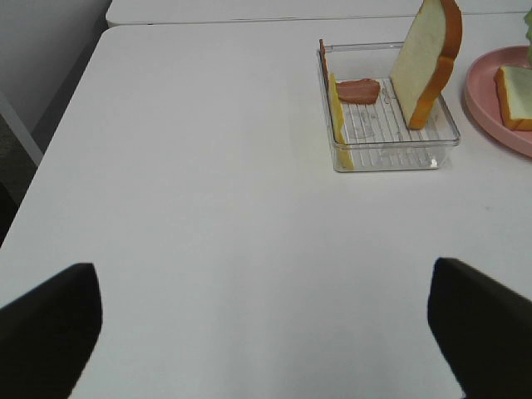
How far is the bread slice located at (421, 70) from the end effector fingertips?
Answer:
43.1 cm
